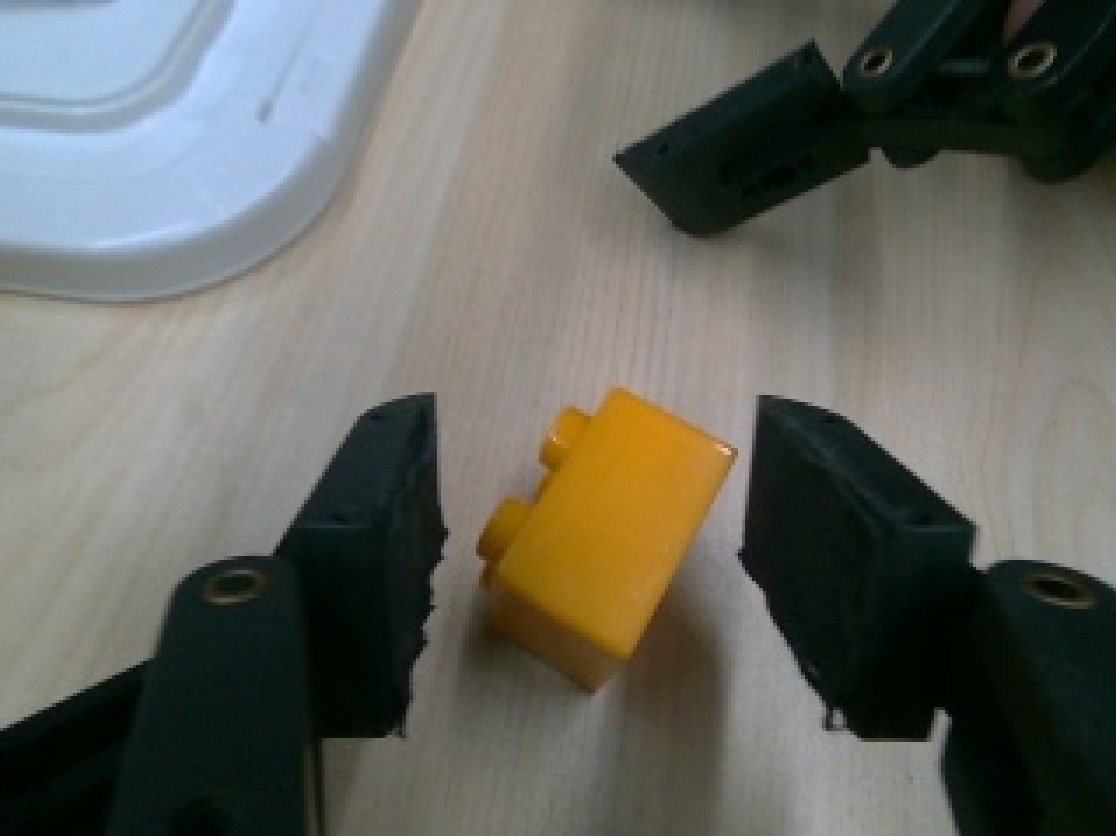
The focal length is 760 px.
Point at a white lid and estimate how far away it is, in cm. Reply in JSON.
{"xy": [89, 141], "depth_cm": 15.6}
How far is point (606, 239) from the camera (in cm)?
15.7
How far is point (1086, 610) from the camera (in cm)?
6.4
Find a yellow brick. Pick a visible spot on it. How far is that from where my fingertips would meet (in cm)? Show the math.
Where the fingertips would meet: at (595, 470), depth ≈ 11.4 cm
Yellow brick: at (603, 526), depth ≈ 9.7 cm
Forward = object depth - fingertip depth = 9.7 - 11.4 = -1.7 cm
Right of the fingertips ≈ 0.0 cm
Down from the fingertips ≈ 0.6 cm
Straight-line distance = √(forward² + right² + down²) = √((-1.7)² + 0.0² + 0.6²) = 1.8 cm
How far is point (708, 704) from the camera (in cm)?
11.6
